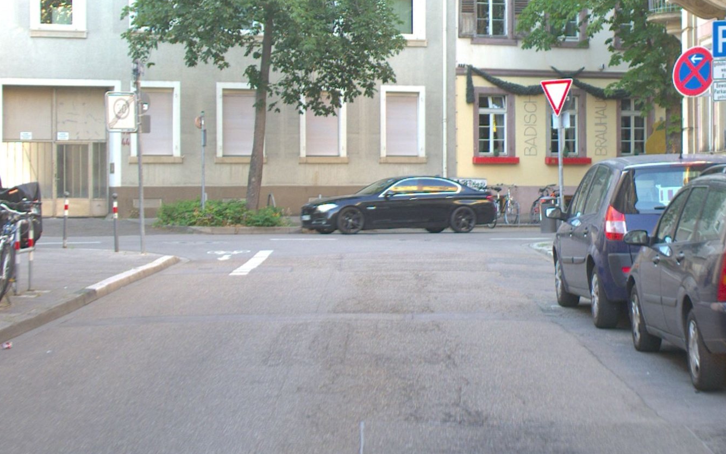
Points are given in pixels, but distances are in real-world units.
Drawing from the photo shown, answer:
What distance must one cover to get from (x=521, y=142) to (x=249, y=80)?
8.91 m

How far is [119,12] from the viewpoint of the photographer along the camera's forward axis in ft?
170

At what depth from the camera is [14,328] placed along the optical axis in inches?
678

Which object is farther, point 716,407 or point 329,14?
point 329,14

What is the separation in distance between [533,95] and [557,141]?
1.61m

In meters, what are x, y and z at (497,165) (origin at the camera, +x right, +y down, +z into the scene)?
(4.07, -1.87, 56.28)

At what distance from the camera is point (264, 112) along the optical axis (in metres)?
53.7

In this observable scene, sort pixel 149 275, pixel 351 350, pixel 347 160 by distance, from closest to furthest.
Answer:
pixel 351 350 < pixel 149 275 < pixel 347 160

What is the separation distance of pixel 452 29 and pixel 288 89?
5515 mm

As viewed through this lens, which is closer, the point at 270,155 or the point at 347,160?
the point at 270,155

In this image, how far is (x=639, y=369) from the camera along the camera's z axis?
14.2 metres

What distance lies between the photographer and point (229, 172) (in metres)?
53.2

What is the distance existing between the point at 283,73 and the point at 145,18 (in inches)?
248

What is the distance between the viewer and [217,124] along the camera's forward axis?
46681mm

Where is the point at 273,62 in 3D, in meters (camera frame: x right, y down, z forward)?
(-2.57, -4.70, 53.55)

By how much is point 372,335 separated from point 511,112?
40.3 m

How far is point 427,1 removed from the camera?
55.6 m

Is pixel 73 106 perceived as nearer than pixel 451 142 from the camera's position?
Yes

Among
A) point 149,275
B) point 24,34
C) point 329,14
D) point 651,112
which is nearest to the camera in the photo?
point 149,275

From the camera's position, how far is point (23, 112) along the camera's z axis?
169 feet

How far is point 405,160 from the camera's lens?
55154 mm

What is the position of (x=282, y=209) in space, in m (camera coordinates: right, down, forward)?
(-2.03, -0.45, 47.15)

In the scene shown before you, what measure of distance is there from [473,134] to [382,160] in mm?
3070
